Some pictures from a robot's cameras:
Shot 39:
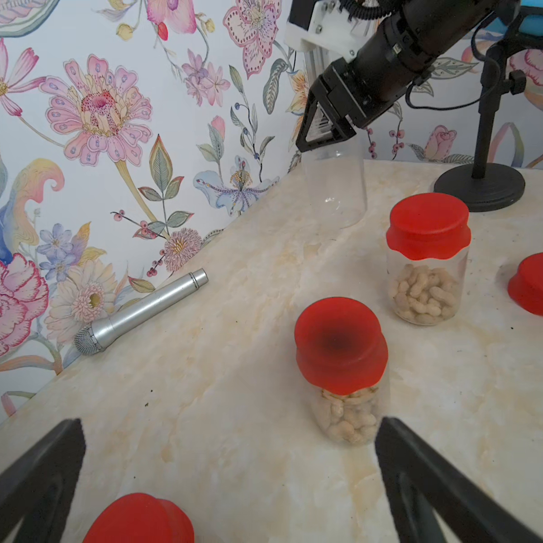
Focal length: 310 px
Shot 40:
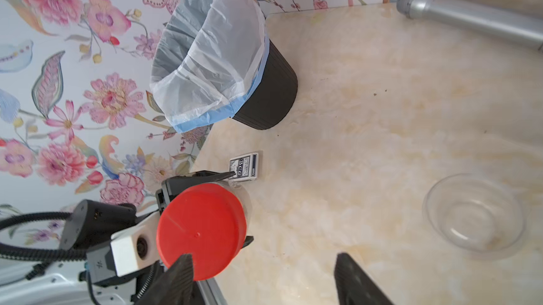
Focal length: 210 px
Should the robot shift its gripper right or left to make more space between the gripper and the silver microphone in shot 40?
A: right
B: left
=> B
